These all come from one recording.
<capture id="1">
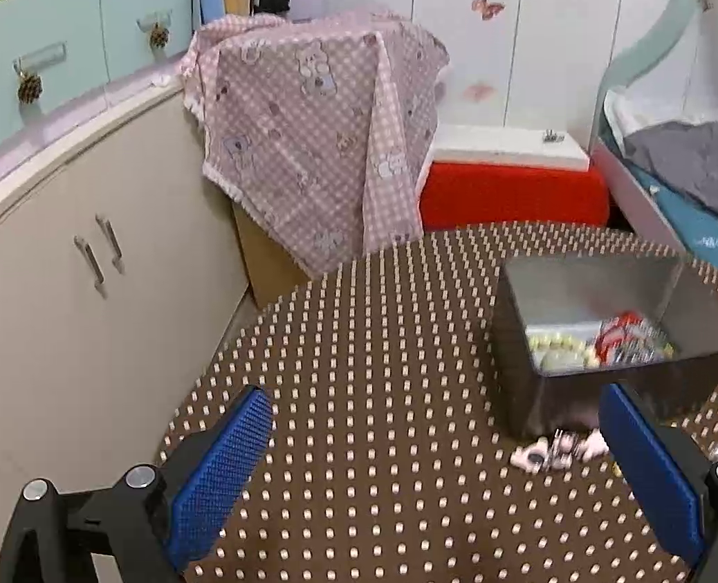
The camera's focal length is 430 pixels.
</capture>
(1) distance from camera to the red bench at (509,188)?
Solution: Approximately 1.344 m
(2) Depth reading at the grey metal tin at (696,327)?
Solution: Approximately 0.220 m
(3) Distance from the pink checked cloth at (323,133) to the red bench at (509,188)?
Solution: Approximately 0.723 m
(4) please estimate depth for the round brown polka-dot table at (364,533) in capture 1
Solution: Approximately 0.192 m
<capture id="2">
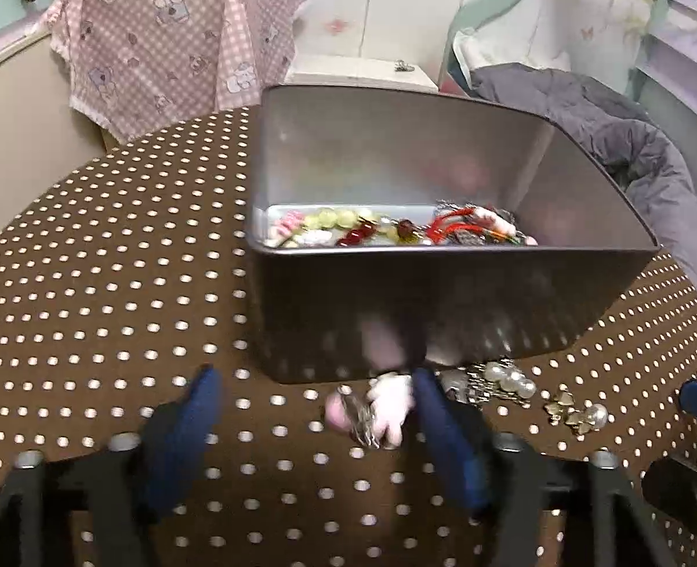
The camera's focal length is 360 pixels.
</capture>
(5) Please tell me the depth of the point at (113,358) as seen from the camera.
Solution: Approximately 0.114 m
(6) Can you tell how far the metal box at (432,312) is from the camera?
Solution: Approximately 0.094 m
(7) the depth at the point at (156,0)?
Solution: Approximately 0.530 m
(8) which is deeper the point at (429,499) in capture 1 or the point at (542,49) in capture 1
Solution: The point at (542,49) in capture 1
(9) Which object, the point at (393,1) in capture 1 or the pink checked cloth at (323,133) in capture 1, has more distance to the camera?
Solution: The point at (393,1) in capture 1
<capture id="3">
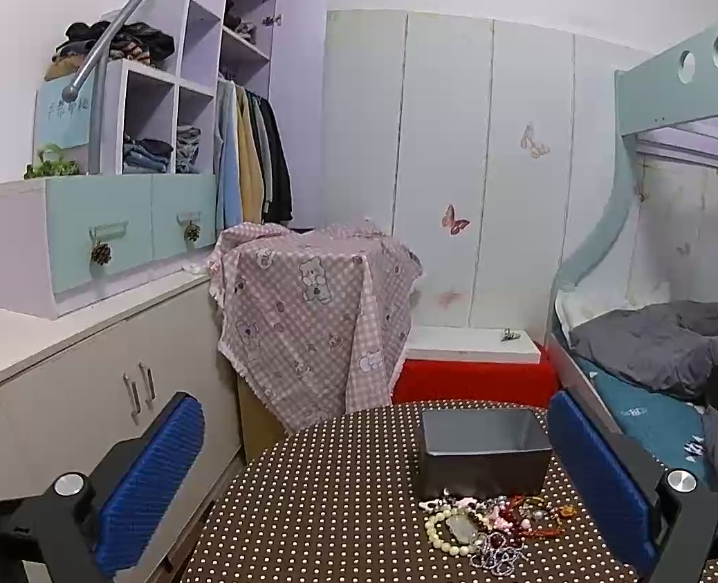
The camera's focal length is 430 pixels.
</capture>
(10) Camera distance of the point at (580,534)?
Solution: Approximately 0.345 m
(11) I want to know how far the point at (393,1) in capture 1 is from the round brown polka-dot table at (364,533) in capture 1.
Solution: Approximately 1.611 m
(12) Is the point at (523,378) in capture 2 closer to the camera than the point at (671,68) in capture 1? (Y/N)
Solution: Y
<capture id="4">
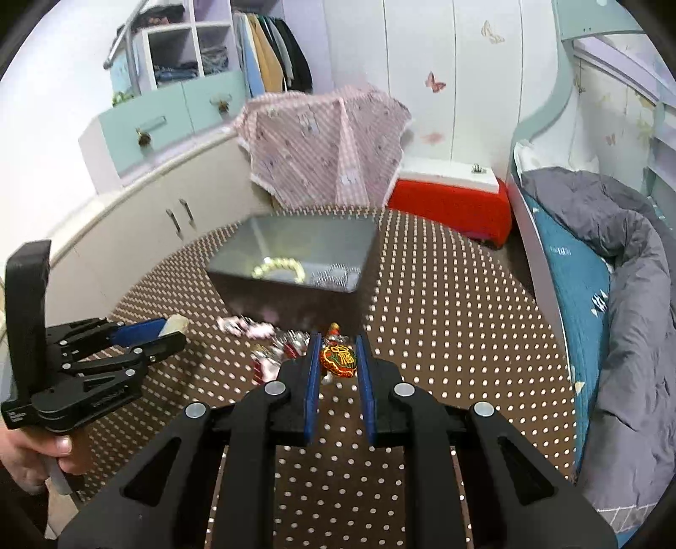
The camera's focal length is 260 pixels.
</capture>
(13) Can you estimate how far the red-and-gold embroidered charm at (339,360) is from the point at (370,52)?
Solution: Approximately 1.656 m
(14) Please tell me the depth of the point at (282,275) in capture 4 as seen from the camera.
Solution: Approximately 0.194 m
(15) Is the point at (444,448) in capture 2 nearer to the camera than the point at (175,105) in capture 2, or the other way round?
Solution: The point at (444,448) in capture 2
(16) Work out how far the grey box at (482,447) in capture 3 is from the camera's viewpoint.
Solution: Approximately 0.414 m
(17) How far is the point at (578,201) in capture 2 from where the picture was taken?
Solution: Approximately 0.138 m
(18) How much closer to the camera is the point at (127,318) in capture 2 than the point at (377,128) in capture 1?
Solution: 0.745 m
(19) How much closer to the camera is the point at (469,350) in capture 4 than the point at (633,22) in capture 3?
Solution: 1.261 m
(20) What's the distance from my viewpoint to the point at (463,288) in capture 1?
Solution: Approximately 0.331 m
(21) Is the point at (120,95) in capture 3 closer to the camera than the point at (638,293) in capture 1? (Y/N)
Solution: N
